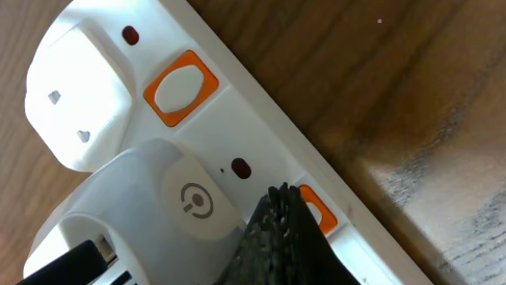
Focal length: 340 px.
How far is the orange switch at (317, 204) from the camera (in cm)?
10.0
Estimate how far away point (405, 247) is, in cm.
11.2
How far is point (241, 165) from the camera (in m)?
0.101
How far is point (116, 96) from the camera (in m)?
0.106
